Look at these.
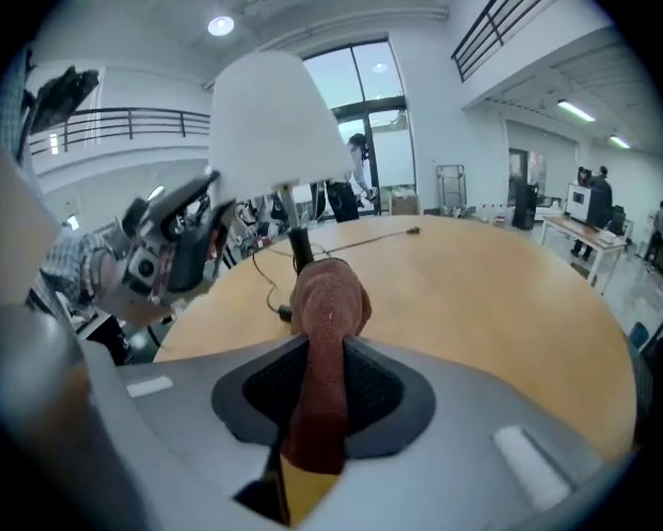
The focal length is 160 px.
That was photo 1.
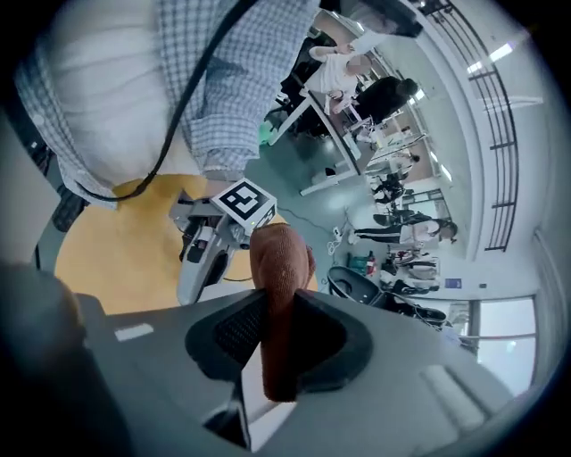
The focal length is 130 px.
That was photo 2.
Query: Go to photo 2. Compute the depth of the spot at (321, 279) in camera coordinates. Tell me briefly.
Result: Close to 1.772 m.
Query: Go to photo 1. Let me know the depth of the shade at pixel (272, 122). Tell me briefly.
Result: Somewhere near 0.114 m.
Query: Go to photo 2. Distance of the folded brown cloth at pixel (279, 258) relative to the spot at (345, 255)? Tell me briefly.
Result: Around 2.328 m, point to point.
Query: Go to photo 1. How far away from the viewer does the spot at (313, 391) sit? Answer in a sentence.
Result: The depth is 0.093 m.
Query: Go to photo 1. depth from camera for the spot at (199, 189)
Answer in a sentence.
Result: It's roughly 0.120 m from the lens.
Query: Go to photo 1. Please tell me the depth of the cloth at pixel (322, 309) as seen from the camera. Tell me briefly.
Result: Maybe 0.108 m.
